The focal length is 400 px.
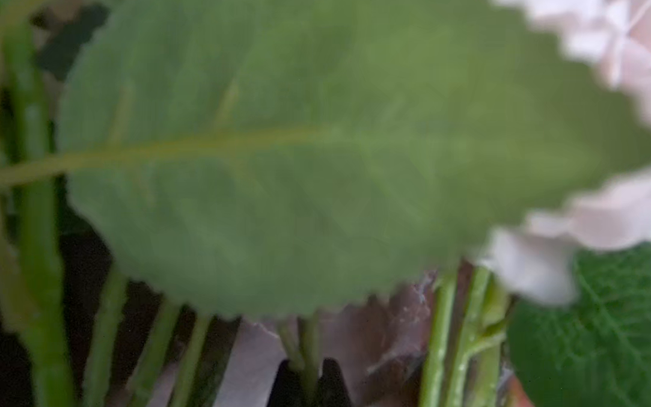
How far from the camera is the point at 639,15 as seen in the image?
68 millimetres

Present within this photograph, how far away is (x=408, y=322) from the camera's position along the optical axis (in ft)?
0.46

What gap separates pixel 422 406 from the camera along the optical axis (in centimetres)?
13.6

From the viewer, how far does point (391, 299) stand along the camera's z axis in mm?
137

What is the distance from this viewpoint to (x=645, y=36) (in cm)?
6.8

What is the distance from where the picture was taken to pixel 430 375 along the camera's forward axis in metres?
0.13

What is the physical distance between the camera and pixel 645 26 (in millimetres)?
68
